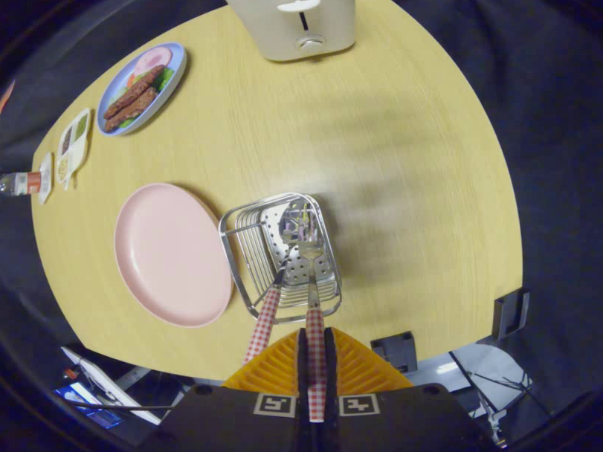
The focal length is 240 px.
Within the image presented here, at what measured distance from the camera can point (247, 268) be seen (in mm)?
272

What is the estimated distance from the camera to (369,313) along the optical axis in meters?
0.253

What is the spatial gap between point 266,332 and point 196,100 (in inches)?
13.17

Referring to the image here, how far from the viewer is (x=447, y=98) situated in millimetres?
217

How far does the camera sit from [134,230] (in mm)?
287

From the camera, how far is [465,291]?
0.759 feet

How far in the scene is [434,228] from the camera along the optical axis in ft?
0.768

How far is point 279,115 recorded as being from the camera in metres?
0.255

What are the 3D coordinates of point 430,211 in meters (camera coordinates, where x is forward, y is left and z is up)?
(0.234, -0.140, 0.018)

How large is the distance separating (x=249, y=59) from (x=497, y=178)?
37.9cm

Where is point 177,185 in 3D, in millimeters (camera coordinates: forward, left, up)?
(281, 165, 60)

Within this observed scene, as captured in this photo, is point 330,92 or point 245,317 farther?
point 245,317

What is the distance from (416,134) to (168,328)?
47.0cm

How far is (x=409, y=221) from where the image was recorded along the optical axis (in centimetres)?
23.9

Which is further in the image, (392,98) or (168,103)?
(168,103)

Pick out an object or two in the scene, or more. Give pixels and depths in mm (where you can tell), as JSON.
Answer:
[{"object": "wooden table", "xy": [407, 200], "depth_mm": 237}, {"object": "white toaster", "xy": [292, 9]}, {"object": "pink plate", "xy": [169, 252], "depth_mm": 285}, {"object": "small divided dish", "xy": [72, 146]}, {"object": "wire cutlery holder", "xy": [247, 247]}]

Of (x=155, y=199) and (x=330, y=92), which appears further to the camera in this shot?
(x=155, y=199)

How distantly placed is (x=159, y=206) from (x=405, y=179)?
0.306 metres
